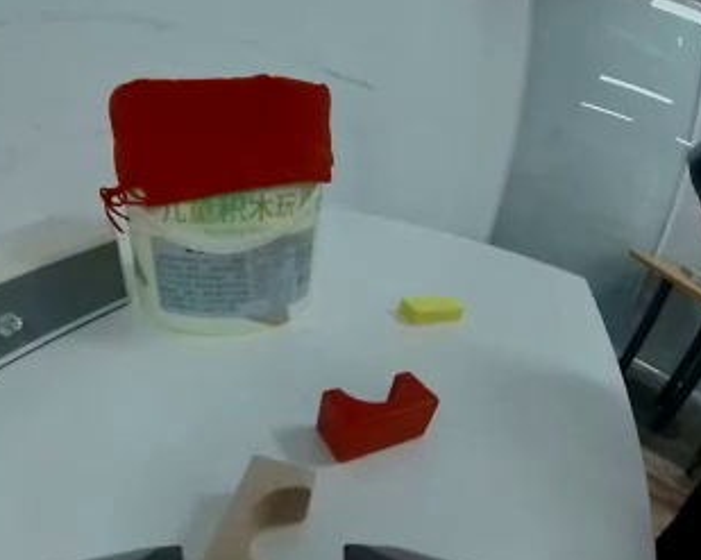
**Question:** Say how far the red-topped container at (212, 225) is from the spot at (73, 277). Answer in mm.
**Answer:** 134 millimetres.

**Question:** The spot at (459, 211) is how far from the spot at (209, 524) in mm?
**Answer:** 2364 millimetres.

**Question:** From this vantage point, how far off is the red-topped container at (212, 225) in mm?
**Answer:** 224 millimetres.

